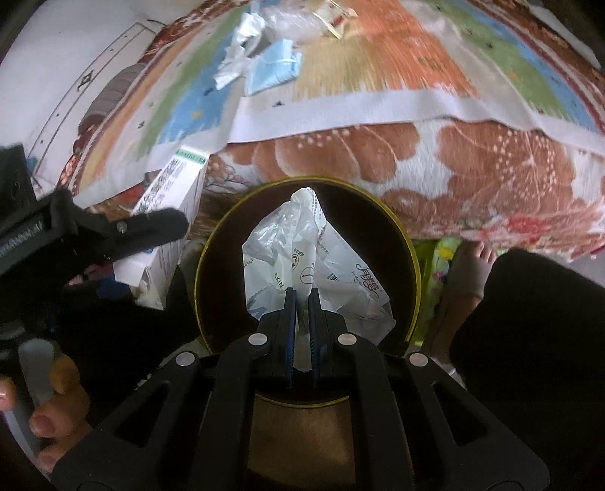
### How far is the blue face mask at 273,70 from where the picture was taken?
8.8 inches

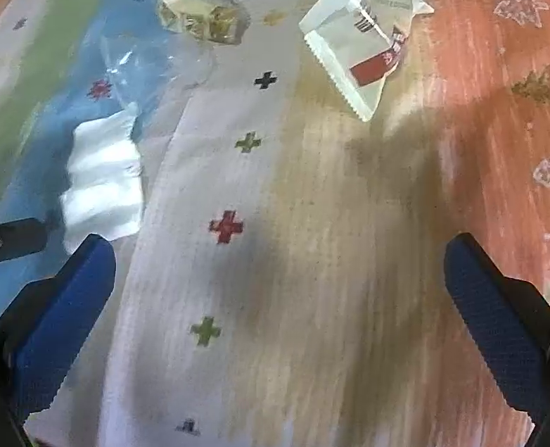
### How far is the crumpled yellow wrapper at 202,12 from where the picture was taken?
11.7 inches

